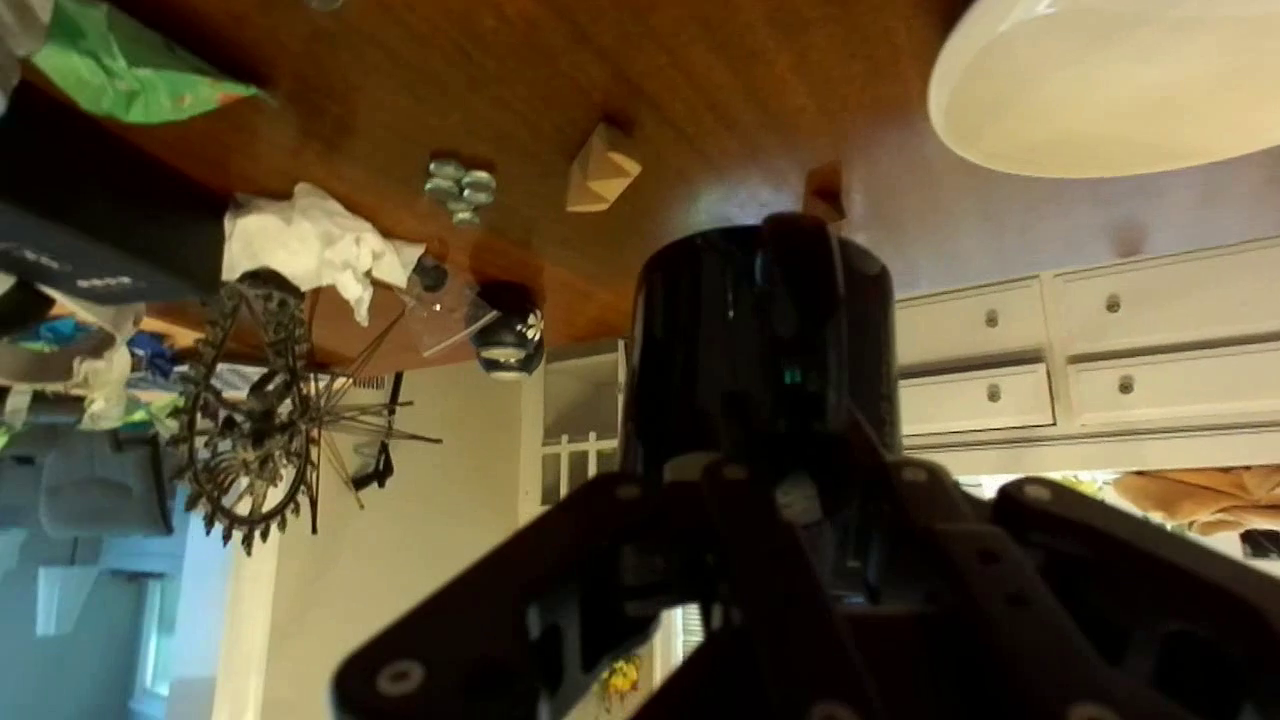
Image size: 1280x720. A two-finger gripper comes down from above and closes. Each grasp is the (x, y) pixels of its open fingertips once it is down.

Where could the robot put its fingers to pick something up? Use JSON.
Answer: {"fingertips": [[564, 144], [654, 160]]}

